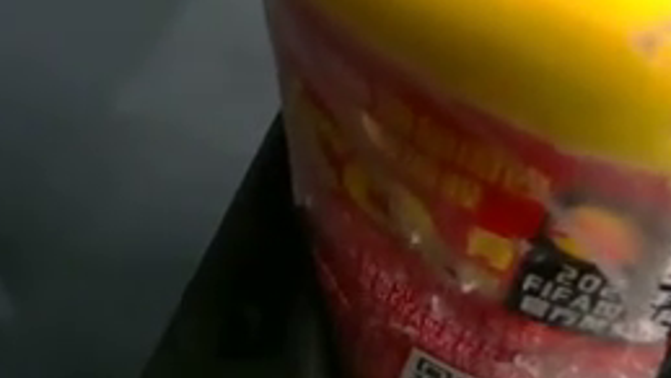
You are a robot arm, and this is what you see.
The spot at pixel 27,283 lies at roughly 24.0 cm from the camera.
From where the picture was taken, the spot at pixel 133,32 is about 28.2 cm away.
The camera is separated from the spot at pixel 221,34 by 28.6 cm.
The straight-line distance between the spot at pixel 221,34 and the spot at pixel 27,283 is 10.0 cm.
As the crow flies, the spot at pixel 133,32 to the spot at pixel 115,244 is 7.6 cm.
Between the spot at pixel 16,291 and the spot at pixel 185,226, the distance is 4.6 cm.
